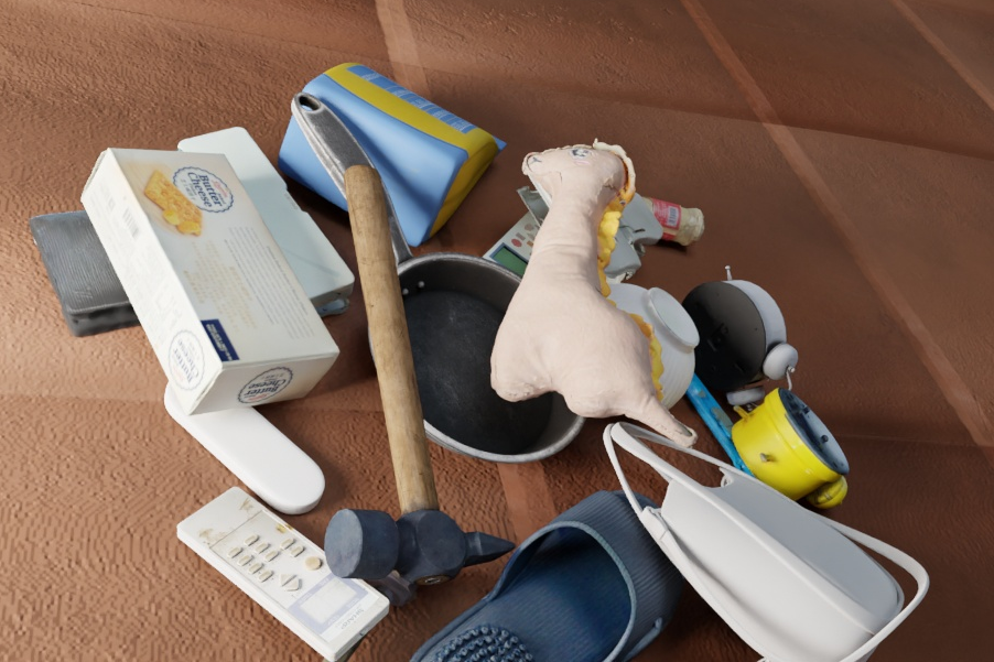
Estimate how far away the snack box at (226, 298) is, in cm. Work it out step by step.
Edge pixels: (127, 149), (273, 403)
Real span across the line of sight ≈ 21.4 cm
Apparent span = √((273 - 127)² + (403 - 149)²) = 293 px
Focal length ≈ 1010 px
Depth = focal length × real span / apparent span = 1010 × 21.4 / 293 = 73.8 cm
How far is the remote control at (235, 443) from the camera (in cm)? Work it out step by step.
Edge pixels: (169, 387), (311, 509)
Real span across the line of sight ≈ 12.9 cm
Apparent span = √((311 - 169)² + (509 - 387)²) = 187 px
Depth = focal length × real span / apparent span = 1010 × 12.9 / 187 = 69.7 cm
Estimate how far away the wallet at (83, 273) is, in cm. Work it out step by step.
Edge pixels: (58, 213), (106, 332)
Real span across the line of sight ≈ 9.7 cm
Apparent span = √((106 - 58)² + (332 - 213)²) = 128 px
Depth = focal length × real span / apparent span = 1010 × 9.7 / 128 = 76.5 cm
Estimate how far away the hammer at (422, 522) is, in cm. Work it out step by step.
Edge pixels: (350, 166), (493, 560)
Real span across the line of sight ≈ 29.2 cm
Apparent span = √((493 - 350)² + (560 - 166)²) = 419 px
Depth = focal length × real span / apparent span = 1010 × 29.2 / 419 = 70.4 cm
